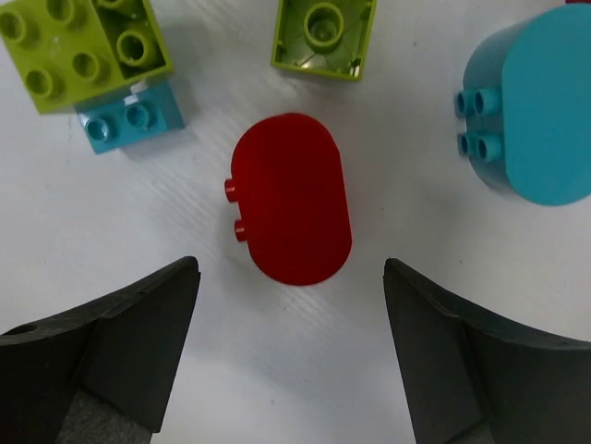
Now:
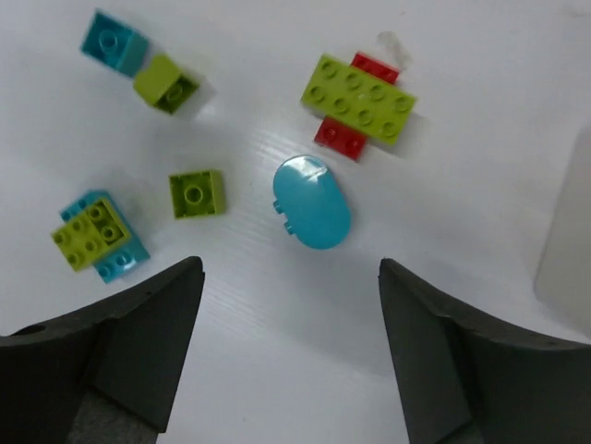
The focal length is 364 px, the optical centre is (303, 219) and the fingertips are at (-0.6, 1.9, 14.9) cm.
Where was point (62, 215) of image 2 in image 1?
out of view
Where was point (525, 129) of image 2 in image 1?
out of view
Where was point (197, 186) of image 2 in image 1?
[337, 9]
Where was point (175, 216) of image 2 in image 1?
[274, 59]
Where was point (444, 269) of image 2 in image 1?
out of view
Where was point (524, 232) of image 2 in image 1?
out of view
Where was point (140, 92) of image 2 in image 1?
out of view
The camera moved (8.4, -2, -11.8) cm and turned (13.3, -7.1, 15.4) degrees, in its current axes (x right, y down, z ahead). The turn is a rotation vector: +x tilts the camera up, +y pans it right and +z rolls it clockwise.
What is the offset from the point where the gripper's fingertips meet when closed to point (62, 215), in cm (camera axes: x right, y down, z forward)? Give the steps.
Same point in image 1: out of view, so can't triangulate
Depth ≈ 26.2 cm
Right of the camera ≈ -17.6 cm
Down from the camera ≈ -0.3 cm
From the fingertips = (right, down, depth) − fingertips = (-17.6, -0.3, 26.2) − (-0.6, 1.9, 14.9) = (-17.0, -2.2, 11.3) cm
Between the fingers? no
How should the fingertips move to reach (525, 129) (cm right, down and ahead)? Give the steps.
Same point in image 1: out of view, so can't triangulate
Depth ≈ 24.4 cm
Right of the camera ≈ 15.1 cm
Down from the camera ≈ -6.1 cm
From the fingertips = (right, down, depth) − fingertips = (15.1, -6.1, 24.4) − (-0.6, 1.9, 14.9) = (15.7, -8.0, 9.5) cm
Between the fingers? no
